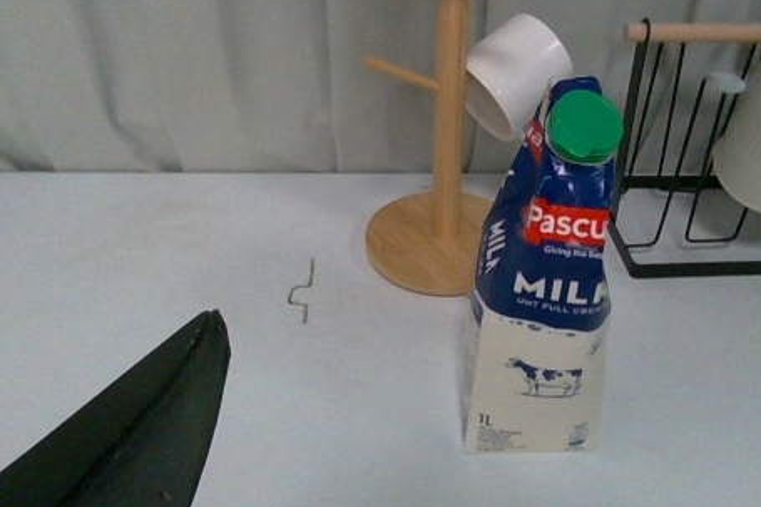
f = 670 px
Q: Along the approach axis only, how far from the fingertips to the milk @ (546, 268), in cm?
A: 16.3cm.
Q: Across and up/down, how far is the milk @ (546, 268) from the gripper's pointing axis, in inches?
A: The gripper should go 1.8in to the right and 4.6in down.
